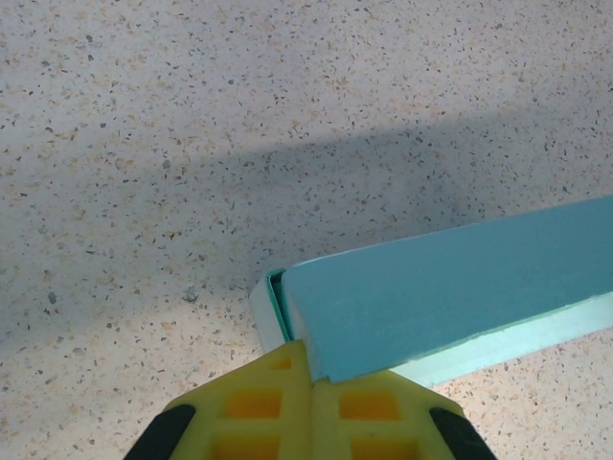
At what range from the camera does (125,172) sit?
196 mm

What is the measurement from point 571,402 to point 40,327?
0.296 metres

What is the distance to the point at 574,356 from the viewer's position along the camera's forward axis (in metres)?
0.231

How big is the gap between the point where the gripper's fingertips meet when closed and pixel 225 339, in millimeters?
108

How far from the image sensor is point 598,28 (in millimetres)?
295

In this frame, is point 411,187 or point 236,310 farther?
point 411,187

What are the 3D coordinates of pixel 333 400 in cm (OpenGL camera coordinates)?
(0.5, -3.0, -6.6)

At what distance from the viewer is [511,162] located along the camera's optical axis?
0.251 meters

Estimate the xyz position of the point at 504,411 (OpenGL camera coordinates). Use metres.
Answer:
(0.115, -0.105, -0.214)

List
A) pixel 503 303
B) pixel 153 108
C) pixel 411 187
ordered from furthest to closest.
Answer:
pixel 411 187 > pixel 153 108 > pixel 503 303

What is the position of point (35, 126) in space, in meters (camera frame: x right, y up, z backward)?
(-0.140, 0.053, -0.191)

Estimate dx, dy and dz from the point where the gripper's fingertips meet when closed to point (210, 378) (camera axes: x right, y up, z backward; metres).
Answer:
(-0.049, -0.040, -0.092)

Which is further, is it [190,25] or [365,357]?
[190,25]

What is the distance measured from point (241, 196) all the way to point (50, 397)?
5.14 inches

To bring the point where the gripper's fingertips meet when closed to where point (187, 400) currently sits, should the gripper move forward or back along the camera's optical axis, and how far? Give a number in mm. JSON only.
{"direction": "back", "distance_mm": 28}

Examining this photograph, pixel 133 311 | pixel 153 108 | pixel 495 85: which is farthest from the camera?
pixel 495 85

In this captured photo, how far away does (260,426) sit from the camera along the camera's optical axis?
0.189 feet

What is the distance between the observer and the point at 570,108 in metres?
0.272

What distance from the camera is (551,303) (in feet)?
0.268

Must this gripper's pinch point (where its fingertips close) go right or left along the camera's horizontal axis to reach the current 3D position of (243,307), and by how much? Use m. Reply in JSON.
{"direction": "left", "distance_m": 0.034}

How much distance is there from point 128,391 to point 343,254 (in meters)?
0.140

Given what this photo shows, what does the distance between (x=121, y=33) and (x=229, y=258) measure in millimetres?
143

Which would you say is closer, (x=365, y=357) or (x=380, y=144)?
(x=365, y=357)

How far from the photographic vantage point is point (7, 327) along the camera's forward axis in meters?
0.171

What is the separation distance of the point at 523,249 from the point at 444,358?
35 mm

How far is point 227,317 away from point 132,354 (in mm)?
48

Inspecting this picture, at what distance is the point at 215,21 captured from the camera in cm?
22.4
